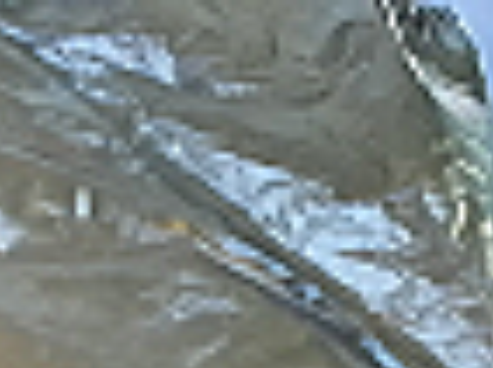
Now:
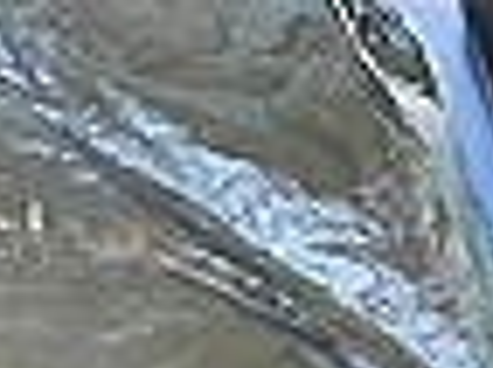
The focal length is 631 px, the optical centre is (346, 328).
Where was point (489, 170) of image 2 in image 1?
out of view
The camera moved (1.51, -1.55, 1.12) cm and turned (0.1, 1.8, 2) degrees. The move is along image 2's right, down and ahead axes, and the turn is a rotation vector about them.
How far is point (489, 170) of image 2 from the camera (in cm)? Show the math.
Same point in image 1: out of view, so can't triangulate
Depth by eye ≈ 52.2 cm
